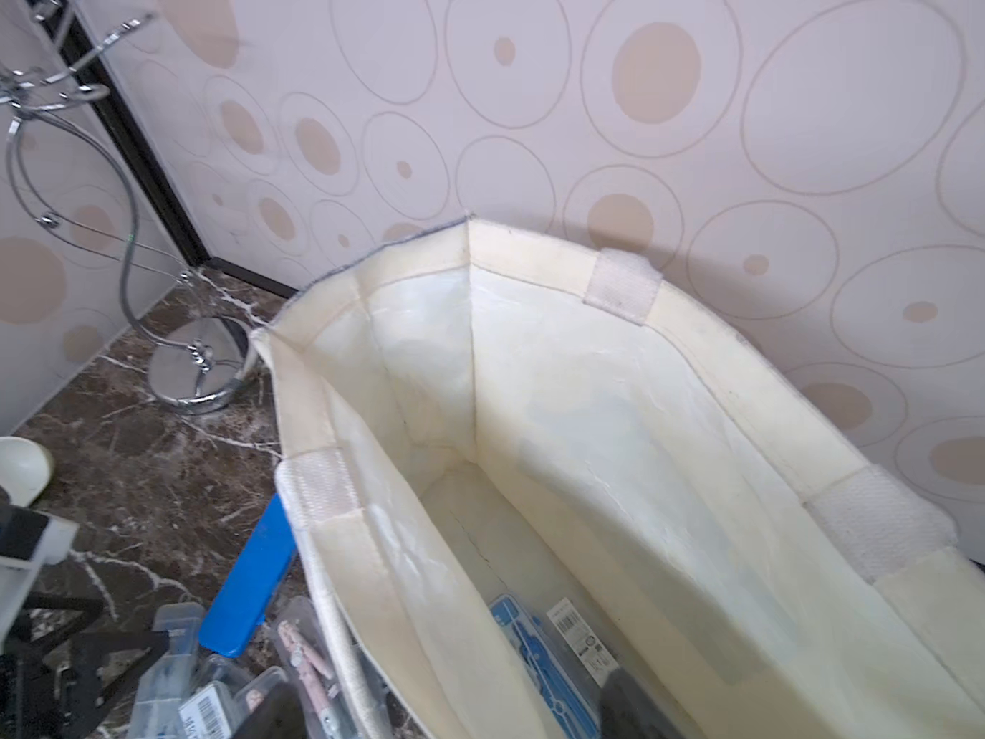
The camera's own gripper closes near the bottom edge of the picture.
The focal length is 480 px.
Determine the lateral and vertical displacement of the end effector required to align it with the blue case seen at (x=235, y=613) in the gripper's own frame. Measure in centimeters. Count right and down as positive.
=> (-20.9, +26.7)
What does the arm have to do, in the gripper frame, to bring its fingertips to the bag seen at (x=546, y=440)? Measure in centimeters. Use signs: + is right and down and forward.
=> (+7.5, +9.6, +28.4)
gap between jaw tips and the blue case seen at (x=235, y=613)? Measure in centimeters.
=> 43.4
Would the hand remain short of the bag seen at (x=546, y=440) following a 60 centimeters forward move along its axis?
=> Nope.
